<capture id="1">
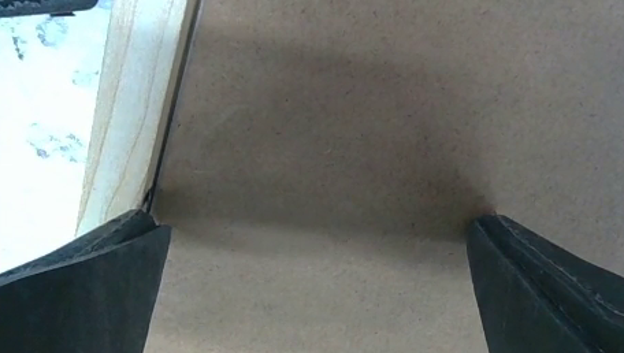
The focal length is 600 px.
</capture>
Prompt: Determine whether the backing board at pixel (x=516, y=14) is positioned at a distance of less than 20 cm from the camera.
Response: Yes

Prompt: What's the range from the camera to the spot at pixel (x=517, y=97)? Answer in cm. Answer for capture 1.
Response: 12.9 cm

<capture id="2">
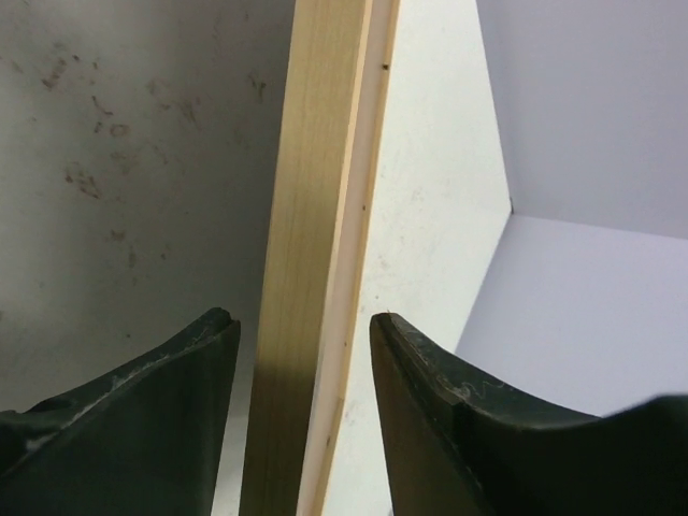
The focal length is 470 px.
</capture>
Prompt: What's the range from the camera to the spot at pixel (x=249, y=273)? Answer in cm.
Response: 33.7 cm

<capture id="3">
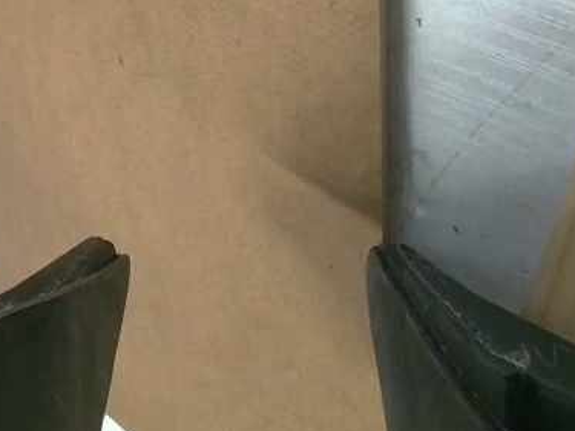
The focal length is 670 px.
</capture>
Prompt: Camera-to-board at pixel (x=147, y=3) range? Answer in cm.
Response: 18.0 cm

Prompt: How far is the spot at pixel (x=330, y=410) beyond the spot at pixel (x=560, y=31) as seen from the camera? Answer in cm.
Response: 9.5 cm

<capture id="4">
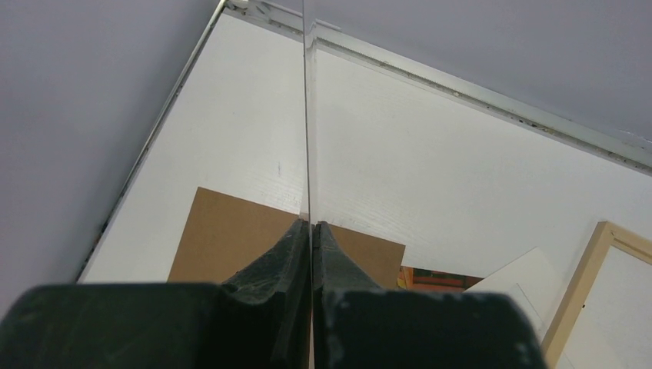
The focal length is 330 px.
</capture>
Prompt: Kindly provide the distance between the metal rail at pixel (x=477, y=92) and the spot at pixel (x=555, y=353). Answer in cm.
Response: 35.5 cm

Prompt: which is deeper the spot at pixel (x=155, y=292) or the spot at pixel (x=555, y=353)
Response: The spot at pixel (x=555, y=353)

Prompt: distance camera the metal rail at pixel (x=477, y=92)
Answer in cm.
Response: 47.8 cm

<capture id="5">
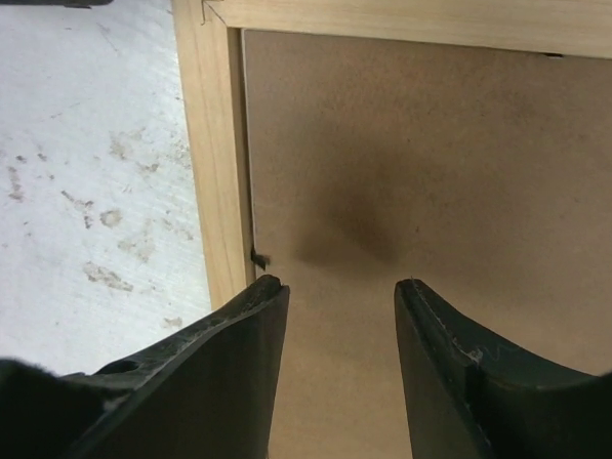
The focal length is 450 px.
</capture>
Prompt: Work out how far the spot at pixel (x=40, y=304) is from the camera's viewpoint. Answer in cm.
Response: 22.2 cm

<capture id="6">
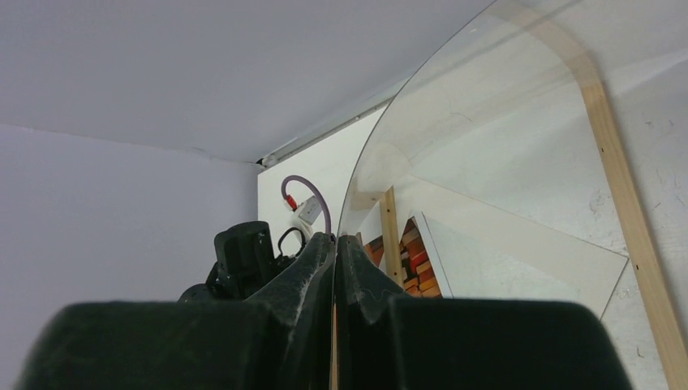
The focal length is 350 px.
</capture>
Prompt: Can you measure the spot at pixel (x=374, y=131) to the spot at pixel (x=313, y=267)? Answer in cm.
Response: 56.1 cm

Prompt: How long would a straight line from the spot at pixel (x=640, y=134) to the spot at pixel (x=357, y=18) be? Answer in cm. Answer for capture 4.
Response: 40.5 cm

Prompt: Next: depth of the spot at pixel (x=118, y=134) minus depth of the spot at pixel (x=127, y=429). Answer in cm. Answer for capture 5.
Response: 11.2 cm

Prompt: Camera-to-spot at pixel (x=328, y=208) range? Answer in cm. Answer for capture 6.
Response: 73.3 cm

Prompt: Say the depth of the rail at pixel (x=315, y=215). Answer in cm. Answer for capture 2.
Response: 9.9 cm

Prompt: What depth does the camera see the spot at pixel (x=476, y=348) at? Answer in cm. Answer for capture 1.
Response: 16.9 cm

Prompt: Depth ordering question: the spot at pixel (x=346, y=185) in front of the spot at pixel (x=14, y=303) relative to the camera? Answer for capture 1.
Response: No

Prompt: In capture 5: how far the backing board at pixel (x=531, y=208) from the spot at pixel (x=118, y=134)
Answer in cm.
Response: 14.6 cm

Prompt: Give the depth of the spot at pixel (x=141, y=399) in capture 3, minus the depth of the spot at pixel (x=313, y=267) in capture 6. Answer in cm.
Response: 21.6 cm

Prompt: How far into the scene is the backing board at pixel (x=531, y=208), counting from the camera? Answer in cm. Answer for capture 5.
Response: 14.0 cm

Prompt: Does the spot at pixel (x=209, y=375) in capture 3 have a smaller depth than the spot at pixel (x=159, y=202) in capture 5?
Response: No

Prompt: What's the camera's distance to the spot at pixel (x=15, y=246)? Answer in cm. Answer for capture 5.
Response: 20.4 cm

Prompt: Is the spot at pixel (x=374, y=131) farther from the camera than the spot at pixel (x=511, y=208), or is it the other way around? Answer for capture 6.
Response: The spot at pixel (x=374, y=131)

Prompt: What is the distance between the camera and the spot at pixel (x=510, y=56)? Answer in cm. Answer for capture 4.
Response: 39.9 cm

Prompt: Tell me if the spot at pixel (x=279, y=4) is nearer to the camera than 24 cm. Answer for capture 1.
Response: Yes

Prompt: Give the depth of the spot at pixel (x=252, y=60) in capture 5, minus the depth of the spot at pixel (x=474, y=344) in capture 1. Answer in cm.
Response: -3.3 cm

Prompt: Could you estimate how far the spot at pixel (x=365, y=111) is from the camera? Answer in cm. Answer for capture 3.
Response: 14.3 cm

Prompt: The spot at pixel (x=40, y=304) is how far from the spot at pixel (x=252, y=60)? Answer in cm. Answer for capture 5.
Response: 16.4 cm

